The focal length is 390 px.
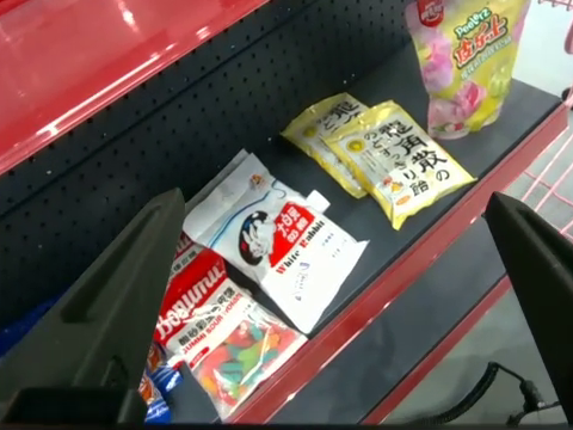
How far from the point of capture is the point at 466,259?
866 millimetres

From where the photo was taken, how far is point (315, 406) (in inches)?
30.61

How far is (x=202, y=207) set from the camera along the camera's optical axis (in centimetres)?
52.7

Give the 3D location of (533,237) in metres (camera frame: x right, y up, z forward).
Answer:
(0.065, -0.006, 0.100)

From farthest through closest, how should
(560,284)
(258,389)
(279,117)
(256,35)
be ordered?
(279,117)
(256,35)
(258,389)
(560,284)

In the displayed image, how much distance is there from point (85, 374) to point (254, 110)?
1.841 feet

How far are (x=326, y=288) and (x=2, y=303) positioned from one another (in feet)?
1.374

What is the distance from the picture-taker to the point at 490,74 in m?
0.514

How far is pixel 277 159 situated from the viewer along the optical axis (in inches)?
24.54

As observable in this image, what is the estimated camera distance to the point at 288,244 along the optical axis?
493 millimetres

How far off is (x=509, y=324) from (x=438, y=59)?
2.242 feet

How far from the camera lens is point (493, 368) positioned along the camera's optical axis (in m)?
0.711

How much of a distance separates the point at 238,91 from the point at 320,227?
23.2 centimetres

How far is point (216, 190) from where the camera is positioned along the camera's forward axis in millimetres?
538

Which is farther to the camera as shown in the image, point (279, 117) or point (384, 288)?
point (279, 117)

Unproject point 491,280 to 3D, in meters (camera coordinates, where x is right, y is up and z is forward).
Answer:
(0.449, -0.143, 0.833)

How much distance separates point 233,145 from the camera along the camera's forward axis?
0.609 metres

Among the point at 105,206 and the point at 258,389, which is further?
the point at 105,206

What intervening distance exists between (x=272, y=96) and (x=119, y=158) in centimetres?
23.7

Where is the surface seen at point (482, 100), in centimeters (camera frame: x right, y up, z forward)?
(27.1, 15.7, 53.0)

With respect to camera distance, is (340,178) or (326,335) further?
(340,178)

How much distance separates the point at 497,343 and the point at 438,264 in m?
0.222

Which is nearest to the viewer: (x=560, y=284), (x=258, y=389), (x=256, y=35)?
(x=560, y=284)
